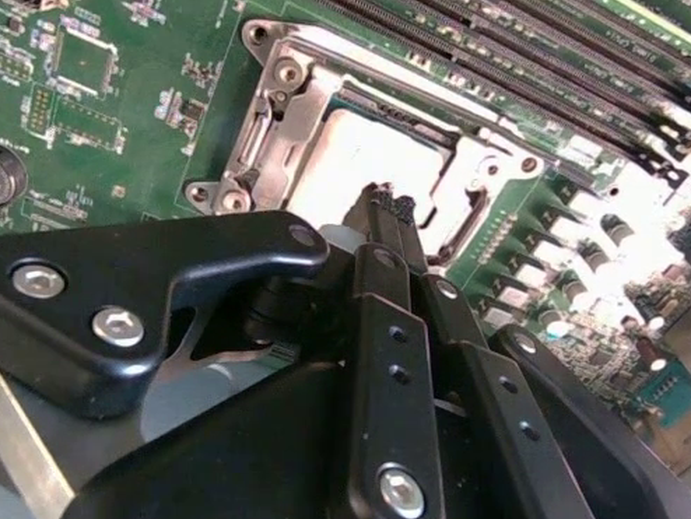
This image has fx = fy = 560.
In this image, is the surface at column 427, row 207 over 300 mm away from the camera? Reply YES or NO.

NO

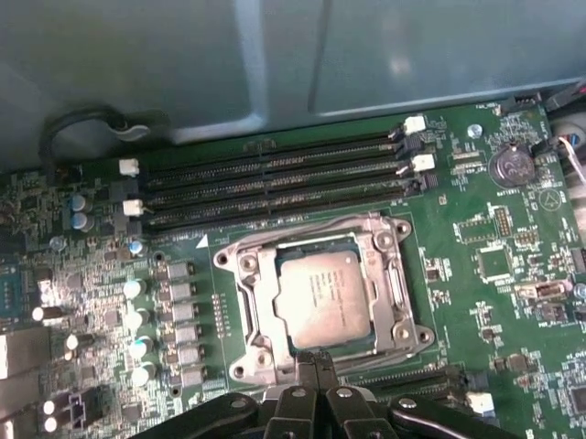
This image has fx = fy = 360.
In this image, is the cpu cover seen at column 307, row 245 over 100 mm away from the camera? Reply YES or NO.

YES

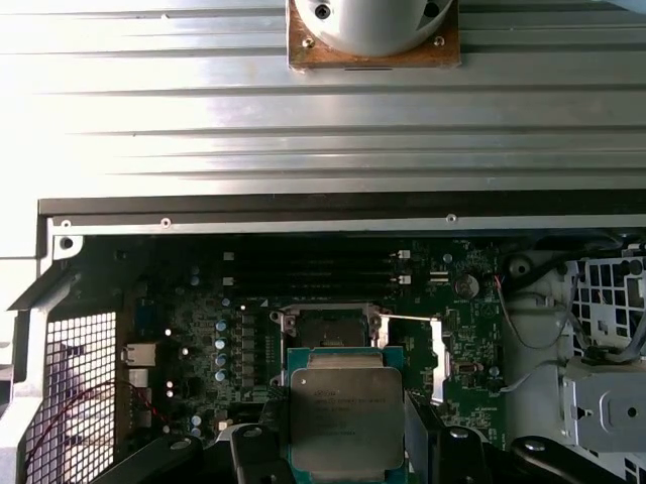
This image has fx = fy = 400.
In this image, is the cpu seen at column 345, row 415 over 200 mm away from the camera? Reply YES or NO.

NO

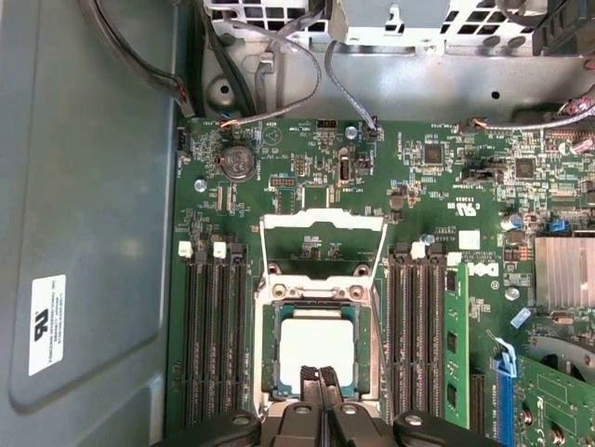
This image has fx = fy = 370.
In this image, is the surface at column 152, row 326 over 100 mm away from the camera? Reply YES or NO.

YES

